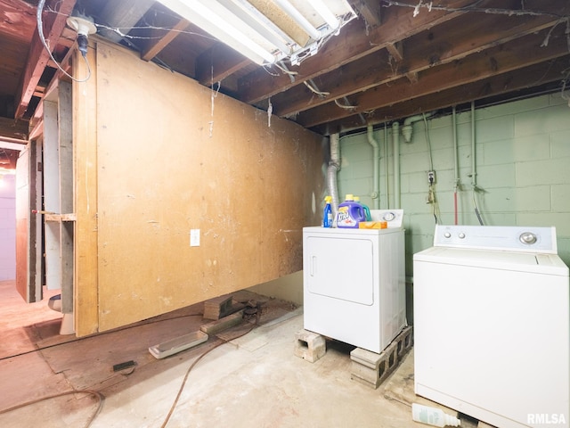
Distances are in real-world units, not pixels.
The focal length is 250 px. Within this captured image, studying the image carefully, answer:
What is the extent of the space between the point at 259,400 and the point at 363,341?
0.83 meters

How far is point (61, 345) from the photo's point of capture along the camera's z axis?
2.33 metres

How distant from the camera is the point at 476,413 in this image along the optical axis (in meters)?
1.37

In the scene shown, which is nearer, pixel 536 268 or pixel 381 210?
pixel 536 268

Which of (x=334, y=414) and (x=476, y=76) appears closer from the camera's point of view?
(x=334, y=414)

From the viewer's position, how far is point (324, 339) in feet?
7.04

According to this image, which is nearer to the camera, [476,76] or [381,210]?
[476,76]

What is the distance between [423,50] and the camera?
1.68 meters

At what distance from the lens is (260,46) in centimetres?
141

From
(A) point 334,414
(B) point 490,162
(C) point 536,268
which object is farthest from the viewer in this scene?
(B) point 490,162

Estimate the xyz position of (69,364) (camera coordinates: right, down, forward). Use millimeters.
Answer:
(-1751, 1222, 2018)

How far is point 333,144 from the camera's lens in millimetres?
3057

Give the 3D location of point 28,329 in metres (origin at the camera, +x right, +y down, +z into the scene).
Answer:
(-2.76, 1.24, 2.66)

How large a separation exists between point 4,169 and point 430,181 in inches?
271

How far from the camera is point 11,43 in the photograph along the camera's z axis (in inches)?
67.2

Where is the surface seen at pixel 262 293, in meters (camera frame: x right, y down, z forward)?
(-0.35, 1.23, 3.83)

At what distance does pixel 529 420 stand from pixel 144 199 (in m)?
2.42

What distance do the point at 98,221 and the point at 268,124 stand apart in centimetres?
166

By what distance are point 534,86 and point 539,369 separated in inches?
80.7

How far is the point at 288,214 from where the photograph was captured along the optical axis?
8.79 feet

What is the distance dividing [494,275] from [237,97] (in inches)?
90.7

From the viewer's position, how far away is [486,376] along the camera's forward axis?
53.0 inches

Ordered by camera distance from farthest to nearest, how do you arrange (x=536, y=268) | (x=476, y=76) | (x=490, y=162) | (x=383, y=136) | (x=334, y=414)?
(x=383, y=136) > (x=490, y=162) > (x=476, y=76) > (x=334, y=414) > (x=536, y=268)
